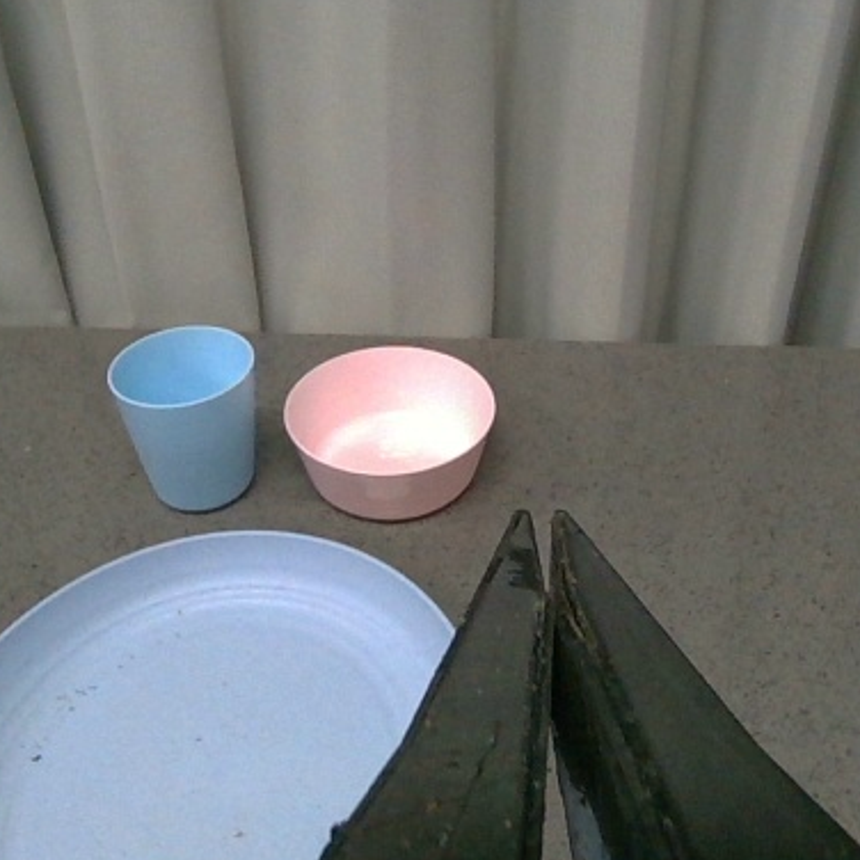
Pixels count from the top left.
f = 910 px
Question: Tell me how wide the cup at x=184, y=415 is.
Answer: About 6.8 cm.

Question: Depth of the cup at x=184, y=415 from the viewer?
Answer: Around 46.1 cm.

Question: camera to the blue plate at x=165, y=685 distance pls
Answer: Looks like 40.6 cm.

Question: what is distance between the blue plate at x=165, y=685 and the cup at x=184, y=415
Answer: Somewhere around 12.9 cm.

